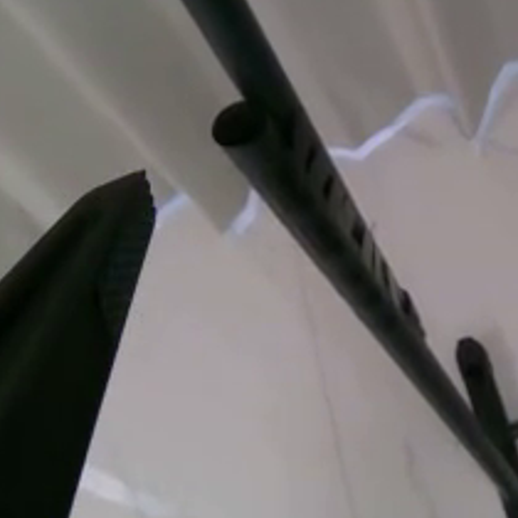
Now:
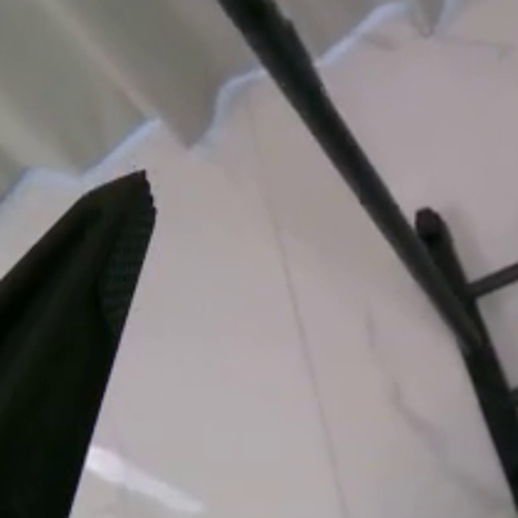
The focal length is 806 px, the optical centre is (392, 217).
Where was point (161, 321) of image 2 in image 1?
[194, 422]
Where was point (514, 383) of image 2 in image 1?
out of view
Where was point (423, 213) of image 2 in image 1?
[465, 342]
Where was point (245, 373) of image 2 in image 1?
[281, 490]
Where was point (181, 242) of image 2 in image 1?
[214, 337]
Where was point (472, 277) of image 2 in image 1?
[513, 417]
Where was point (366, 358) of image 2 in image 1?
[403, 488]
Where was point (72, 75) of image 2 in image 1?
[110, 160]
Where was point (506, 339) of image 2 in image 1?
out of view
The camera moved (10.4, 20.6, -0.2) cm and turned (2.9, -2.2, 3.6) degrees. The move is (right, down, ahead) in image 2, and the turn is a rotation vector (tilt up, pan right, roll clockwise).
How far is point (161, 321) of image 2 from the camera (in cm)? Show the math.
Same point in image 1: (194, 422)
Lens distortion: small
Corrected for the turn = (194, 422) rotated by (-2.9, 2.2, -3.6) degrees = (238, 475)
Parallax in y = 475 − 321 = 154 px
Pixels from centre = 475 − 217 = 258 px
Depth = (focal length × move down − pixels from centre × move ahead) ÷ parallax = (806 × 20.6 − 258 × (-0.2)) ÷ 154 = (16603.6 − (-51.6)) ÷ 154 = 16655.2 ÷ 154 = 108.2 cm
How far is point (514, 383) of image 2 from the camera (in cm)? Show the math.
Same point in image 1: out of view, so can't triangulate
Depth by eye ≈ 87.0 cm
